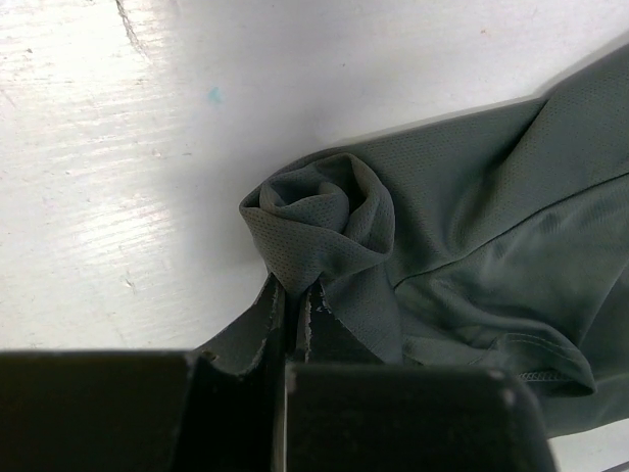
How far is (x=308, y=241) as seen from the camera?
0.135 m

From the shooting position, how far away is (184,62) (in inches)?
5.21

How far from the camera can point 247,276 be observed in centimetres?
17.3

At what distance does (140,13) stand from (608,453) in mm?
444

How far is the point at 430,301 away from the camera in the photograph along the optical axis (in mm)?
193

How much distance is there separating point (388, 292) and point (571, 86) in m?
0.116

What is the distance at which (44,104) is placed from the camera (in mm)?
128

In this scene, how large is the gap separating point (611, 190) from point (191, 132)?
19.1 centimetres

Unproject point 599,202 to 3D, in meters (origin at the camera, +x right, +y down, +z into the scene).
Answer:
(0.137, -0.016, 0.190)

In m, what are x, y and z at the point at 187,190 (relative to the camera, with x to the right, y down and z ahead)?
(-0.048, -0.017, 0.151)

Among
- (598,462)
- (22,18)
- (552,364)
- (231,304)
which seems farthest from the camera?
(598,462)

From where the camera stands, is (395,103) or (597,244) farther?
(597,244)

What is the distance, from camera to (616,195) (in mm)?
190

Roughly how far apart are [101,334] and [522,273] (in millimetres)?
200

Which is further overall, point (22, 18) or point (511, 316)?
point (511, 316)

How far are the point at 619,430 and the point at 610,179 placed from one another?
0.820ft

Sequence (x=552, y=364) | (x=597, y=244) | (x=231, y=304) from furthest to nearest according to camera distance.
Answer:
(x=552, y=364) → (x=597, y=244) → (x=231, y=304)

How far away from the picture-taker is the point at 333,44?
14.1 cm

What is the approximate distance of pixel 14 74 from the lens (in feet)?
0.403

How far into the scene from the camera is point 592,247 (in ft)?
0.667

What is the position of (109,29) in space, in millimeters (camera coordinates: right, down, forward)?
(-64, -65, 124)

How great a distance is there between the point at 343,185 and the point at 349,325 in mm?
58

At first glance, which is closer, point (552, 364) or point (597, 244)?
point (597, 244)
